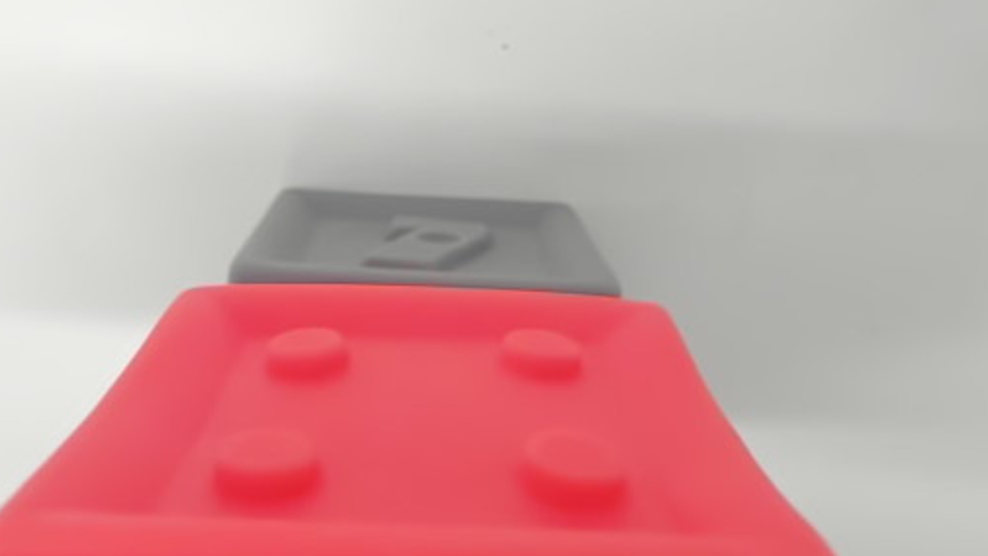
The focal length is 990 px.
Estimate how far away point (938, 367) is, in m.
0.193
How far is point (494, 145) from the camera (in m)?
0.182
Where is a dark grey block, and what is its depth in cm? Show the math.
Location: (343, 237)
Edge pixels: (250, 235), (592, 246)
Apparent span = √((592 - 250)² + (246 - 235)²) = 342 px
Actual span ≈ 5.6 cm
Distance from the camera = focal length · actual span / apparent span = 990 · 5.6 / 342 = 16.2 cm
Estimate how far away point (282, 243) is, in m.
0.148
